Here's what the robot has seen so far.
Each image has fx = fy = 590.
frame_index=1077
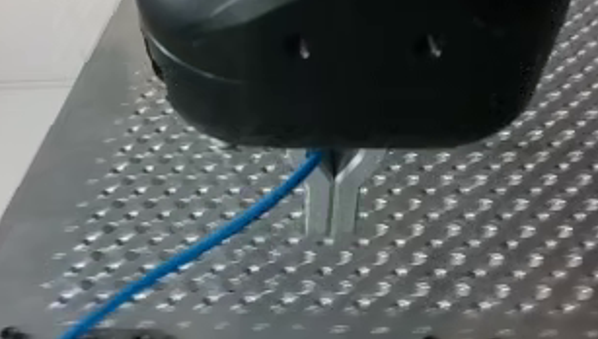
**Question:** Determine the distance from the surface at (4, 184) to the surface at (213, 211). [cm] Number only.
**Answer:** 125

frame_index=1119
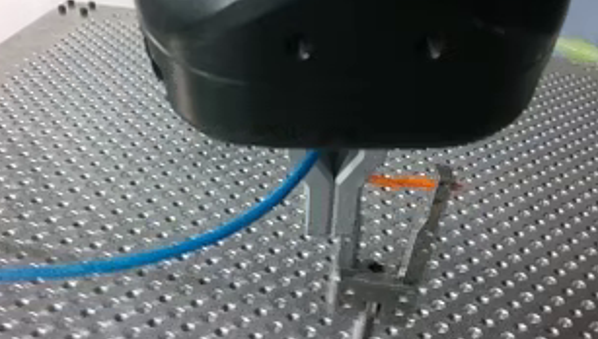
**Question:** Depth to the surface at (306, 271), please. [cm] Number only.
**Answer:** 40

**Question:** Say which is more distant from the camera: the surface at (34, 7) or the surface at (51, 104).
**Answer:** surface at (34, 7)

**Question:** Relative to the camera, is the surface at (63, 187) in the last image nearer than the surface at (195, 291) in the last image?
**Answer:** no

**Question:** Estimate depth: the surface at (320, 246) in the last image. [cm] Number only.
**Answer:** 42

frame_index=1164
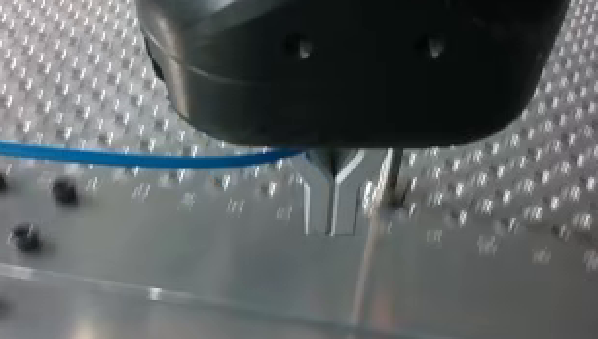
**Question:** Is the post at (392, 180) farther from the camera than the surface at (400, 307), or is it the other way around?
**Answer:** post at (392, 180)

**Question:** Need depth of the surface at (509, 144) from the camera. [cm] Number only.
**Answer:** 30

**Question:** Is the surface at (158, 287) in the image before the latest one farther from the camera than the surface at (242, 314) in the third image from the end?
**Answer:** yes

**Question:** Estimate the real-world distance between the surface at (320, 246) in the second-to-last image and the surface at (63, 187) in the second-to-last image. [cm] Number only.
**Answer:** 20

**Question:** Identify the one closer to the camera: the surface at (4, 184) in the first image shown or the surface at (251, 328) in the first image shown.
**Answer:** surface at (251, 328) in the first image shown

